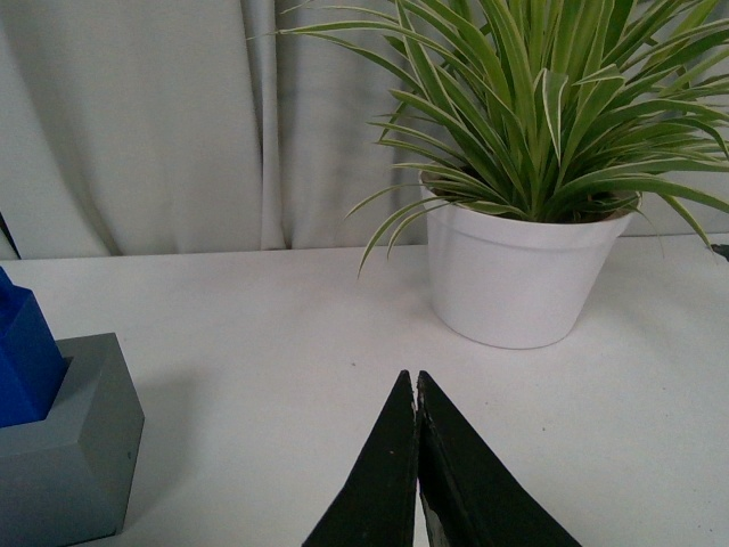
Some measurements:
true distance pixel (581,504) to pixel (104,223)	57.7cm
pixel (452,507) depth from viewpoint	6.7cm
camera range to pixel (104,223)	55.9cm
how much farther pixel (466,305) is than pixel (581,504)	12.4cm
